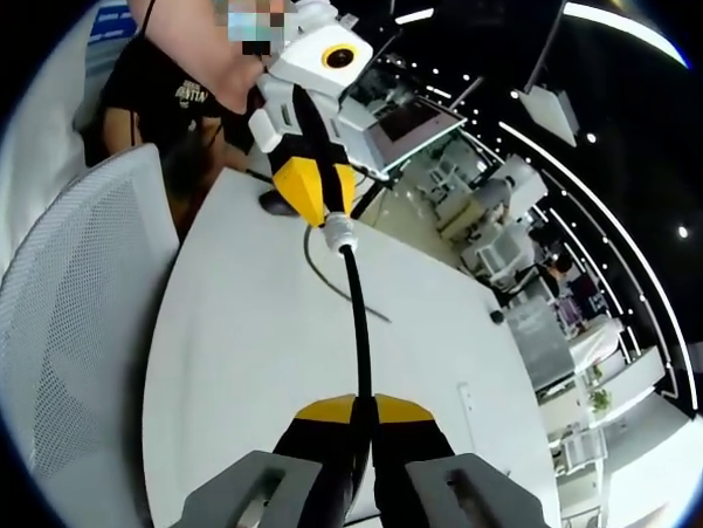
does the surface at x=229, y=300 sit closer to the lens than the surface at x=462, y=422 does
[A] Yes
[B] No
[A] Yes
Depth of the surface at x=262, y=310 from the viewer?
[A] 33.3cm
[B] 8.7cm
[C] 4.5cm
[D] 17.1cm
[A] 33.3cm
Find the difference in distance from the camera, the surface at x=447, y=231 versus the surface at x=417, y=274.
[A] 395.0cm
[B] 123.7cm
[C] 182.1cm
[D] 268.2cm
[D] 268.2cm
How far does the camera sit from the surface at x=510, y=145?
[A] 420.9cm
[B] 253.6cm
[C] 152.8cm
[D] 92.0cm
[A] 420.9cm
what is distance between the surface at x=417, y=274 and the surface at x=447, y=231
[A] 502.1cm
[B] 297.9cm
[B] 297.9cm
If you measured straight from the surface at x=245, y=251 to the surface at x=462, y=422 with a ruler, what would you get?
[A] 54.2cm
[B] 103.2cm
[A] 54.2cm
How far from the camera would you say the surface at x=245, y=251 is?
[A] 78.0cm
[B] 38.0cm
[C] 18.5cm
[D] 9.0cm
[B] 38.0cm
